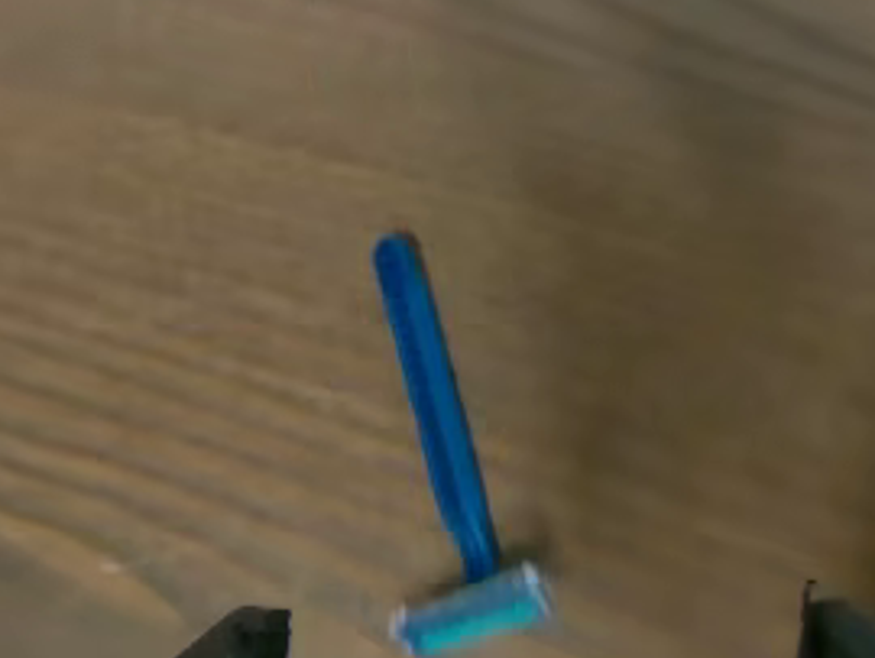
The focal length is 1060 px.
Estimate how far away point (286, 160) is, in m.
0.33
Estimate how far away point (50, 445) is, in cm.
29.4
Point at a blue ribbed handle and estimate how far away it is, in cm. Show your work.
Pixel: (400, 267)
Endpoints: (393, 234), (481, 579)
Apparent size = sqrt((481 - 393)**2 + (579 - 234)**2) = 356 px
Physical size ~ 10.3 cm
Distance from the camera = focal length * physical size / apparent size = 1060 * 10.3 / 356 = 30.7 cm
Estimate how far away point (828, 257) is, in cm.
31.7
